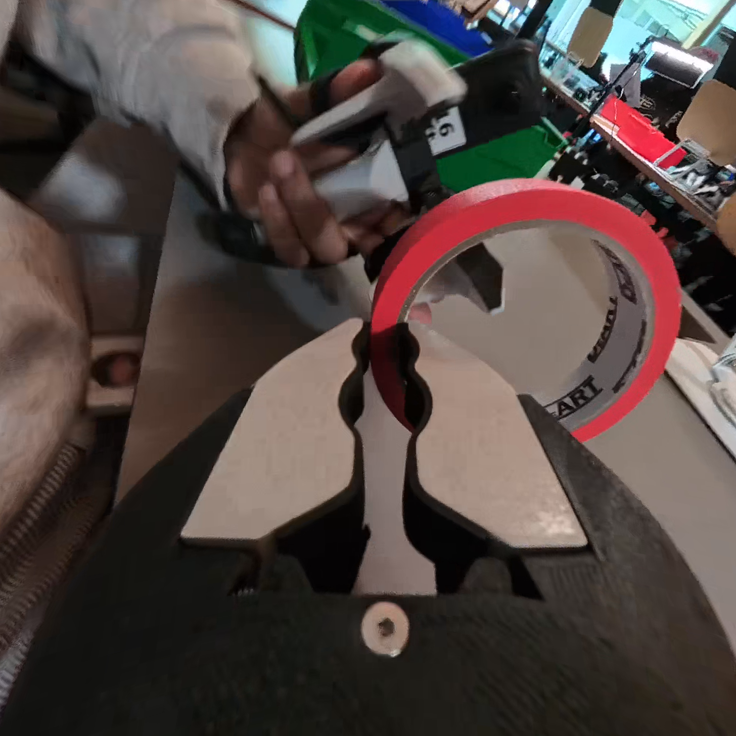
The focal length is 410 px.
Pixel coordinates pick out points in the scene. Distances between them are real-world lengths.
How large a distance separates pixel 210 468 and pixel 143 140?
74.2 cm

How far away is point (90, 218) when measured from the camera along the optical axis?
0.61m

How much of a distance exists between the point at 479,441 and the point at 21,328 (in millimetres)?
208

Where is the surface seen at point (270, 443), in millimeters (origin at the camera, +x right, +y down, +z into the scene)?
(-19, 15, 84)

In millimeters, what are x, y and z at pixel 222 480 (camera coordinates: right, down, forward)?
(-26, 20, 76)

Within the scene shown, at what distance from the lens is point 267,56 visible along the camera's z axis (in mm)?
500

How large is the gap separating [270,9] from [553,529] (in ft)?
2.65

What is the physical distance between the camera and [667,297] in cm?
11.6

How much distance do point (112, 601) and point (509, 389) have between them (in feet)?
0.27

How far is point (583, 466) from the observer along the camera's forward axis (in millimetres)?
78

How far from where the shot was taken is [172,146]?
275 mm

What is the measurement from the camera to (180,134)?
26.2 centimetres

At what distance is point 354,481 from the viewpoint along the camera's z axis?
7.5 cm

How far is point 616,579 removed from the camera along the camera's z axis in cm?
6.0

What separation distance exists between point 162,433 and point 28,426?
5.7 cm

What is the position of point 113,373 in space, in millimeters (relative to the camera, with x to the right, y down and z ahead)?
(-136, 3, 226)

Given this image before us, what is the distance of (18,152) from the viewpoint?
1.13 metres

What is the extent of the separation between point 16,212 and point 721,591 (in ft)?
1.56
